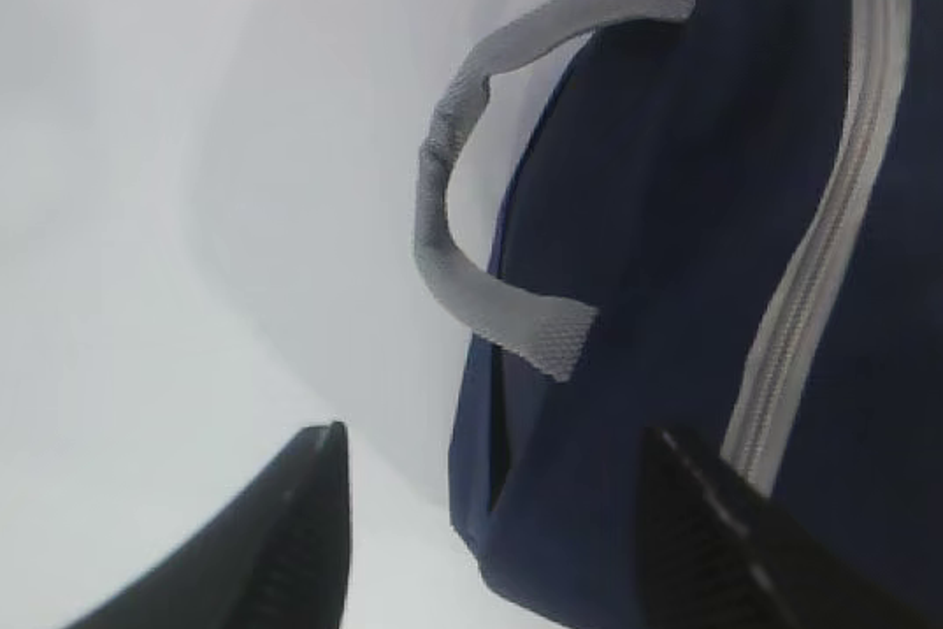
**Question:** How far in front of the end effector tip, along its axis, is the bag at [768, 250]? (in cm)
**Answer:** 9.9 cm from the fingertips.

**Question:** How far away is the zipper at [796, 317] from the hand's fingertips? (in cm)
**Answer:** I estimate 11.9 cm.

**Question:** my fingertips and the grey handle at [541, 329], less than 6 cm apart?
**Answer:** no

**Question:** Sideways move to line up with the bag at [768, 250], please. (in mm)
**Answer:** It comes to 69 mm to the right.

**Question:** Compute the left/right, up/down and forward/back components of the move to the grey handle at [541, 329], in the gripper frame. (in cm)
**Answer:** It's 1.3 cm to the right, 2.4 cm down and 9.9 cm forward in the gripper's frame.

